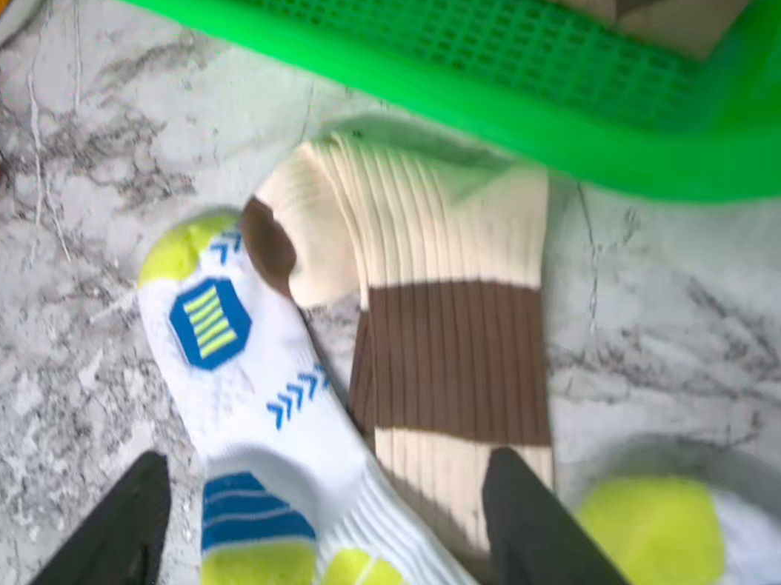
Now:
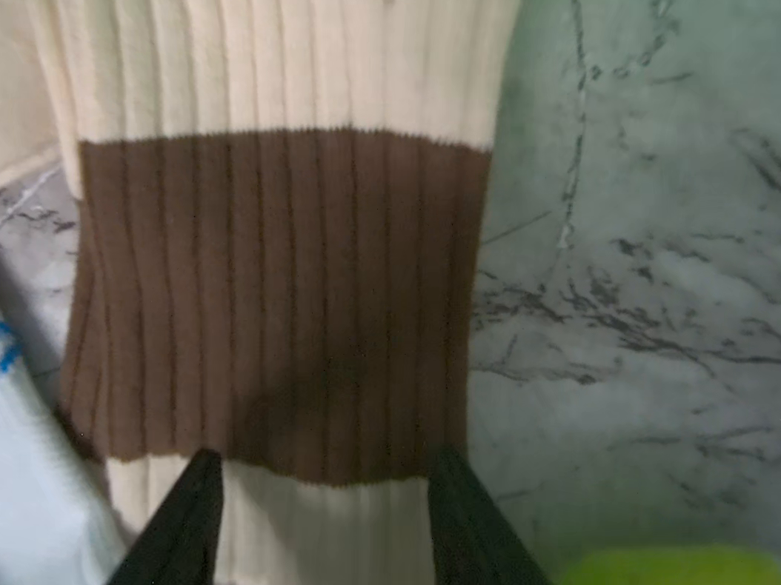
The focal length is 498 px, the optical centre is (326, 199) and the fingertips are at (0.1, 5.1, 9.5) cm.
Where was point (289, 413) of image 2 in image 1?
[458, 410]
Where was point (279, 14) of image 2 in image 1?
[444, 231]
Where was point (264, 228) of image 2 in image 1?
[444, 325]
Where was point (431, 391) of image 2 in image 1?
[527, 401]
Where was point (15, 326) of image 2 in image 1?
[326, 369]
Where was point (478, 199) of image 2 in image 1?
[537, 312]
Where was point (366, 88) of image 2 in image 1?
[484, 263]
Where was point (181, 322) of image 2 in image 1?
[408, 367]
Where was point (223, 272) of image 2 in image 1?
[426, 344]
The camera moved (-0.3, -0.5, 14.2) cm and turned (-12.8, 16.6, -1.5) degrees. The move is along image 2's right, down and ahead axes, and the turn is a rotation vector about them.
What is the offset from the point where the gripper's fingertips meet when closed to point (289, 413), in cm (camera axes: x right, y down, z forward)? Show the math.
In image 1: (458, 410)
Lens distortion: small, but non-square pixels can throw off triangulation
Depth by eye ≈ 10.2 cm
Right of the camera ≈ -0.8 cm
Down from the camera ≈ 4.1 cm
Offset = (right, down, depth) - fingertips = (-0.8, 4.1, 10.2) - (0.1, 5.1, 9.5) = (-0.9, -1.0, 0.7) cm
Between the fingers? maybe
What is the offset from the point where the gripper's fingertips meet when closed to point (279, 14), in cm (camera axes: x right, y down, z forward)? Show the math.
In image 1: (444, 231)
Lens distortion: small, but non-square pixels can throw off triangulation
Depth by eye ≈ 9.8 cm
Right of the camera ≈ -0.9 cm
Down from the camera ≈ -3.4 cm
Offset = (right, down, depth) - fingertips = (-0.9, -3.4, 9.8) - (0.1, 5.1, 9.5) = (-1.0, -8.5, 0.3) cm
Between the fingers? no
